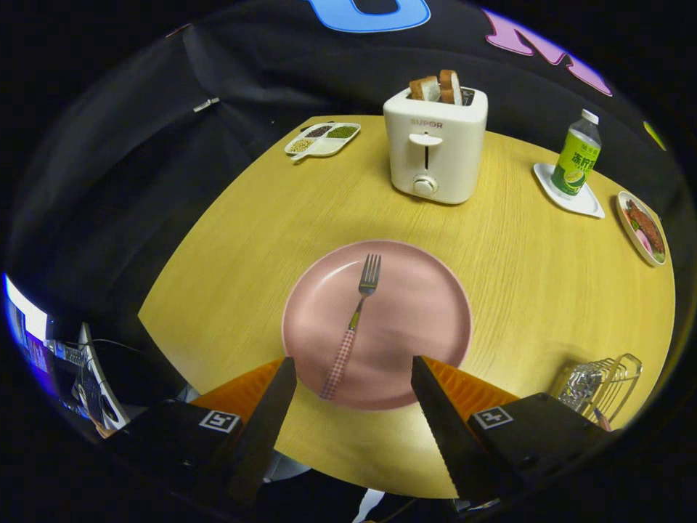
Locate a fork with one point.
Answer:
(353, 327)

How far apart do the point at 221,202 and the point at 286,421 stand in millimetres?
491

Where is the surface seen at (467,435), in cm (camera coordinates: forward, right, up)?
(5.6, 4.4, -7.3)

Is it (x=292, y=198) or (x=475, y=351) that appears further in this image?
(x=292, y=198)

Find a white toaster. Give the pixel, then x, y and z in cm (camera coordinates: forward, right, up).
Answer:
(435, 145), at (23.5, 10.0, 15.7)

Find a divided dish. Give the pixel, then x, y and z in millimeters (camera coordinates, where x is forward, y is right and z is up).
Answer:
(322, 139), at (488, -62, 327)

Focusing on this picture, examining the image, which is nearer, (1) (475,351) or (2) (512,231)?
(1) (475,351)

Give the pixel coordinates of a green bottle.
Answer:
(576,154)

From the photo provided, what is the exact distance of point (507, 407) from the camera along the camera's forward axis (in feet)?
0.200

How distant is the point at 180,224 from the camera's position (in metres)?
0.749

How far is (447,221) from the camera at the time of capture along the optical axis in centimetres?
30.5

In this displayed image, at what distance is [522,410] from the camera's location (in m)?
0.055

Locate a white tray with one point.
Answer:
[571,196]

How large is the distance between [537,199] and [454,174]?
0.580 feet

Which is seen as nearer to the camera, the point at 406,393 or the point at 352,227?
the point at 406,393

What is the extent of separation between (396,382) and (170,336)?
1.250 ft

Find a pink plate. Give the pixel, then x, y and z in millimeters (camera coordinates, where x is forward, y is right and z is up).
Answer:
[422, 319], at (238, 78, -71)

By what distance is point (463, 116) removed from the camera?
190 millimetres

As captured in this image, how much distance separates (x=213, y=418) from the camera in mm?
60

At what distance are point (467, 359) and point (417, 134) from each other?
0.953ft

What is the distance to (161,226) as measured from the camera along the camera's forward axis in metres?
0.684

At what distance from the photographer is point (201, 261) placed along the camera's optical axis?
1.250 feet

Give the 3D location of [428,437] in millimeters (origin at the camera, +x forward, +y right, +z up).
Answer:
(167, 81, -205)
